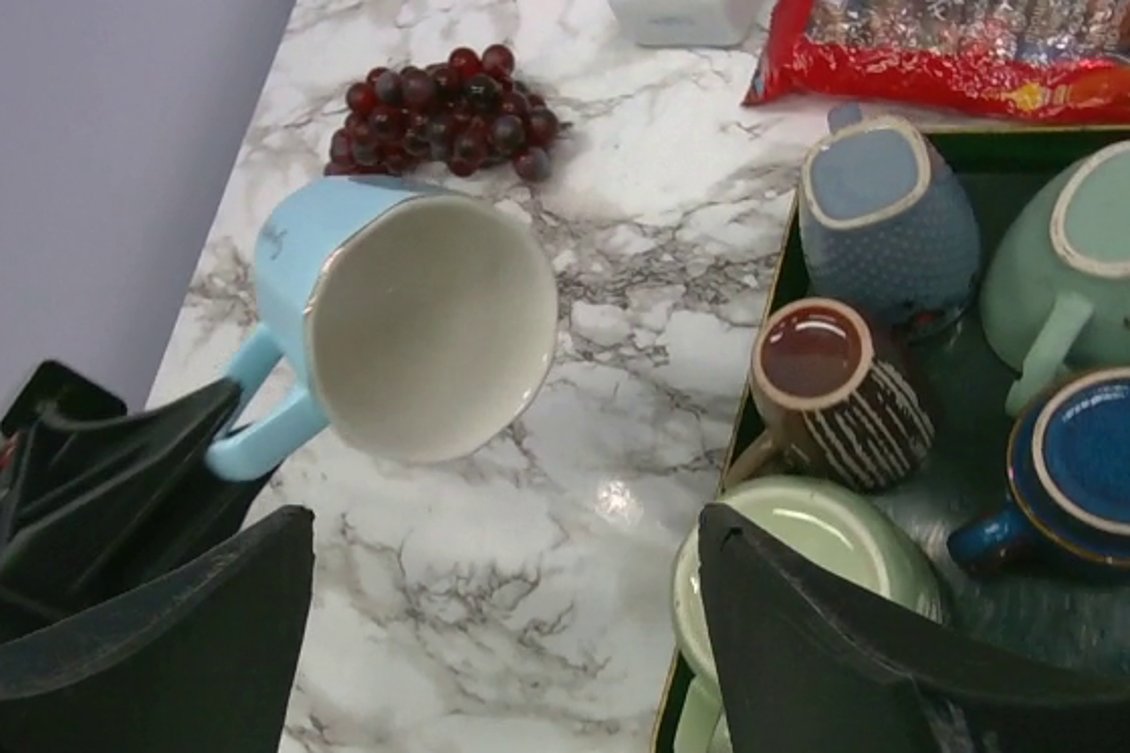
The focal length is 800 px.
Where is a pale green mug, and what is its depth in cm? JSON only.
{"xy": [1080, 283], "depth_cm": 26.8}
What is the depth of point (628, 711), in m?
0.37
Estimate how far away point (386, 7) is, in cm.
60.6
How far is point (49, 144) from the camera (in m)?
0.57
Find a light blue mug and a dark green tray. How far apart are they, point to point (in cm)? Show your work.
Light blue mug: at (406, 299), depth ≈ 24.6 cm
Dark green tray: at (1070, 626), depth ≈ 29.1 cm
Gap in the image plane ≈ 26.5 cm
Depth gap = 29.1 - 24.6 = 4.5 cm
Distance = sqrt(gap in the image plane^2 + depth gap^2) = sqrt(26.5^2 + 4.5^2) = 26.9 cm
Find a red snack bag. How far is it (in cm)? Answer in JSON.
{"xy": [999, 23], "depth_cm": 33.6}
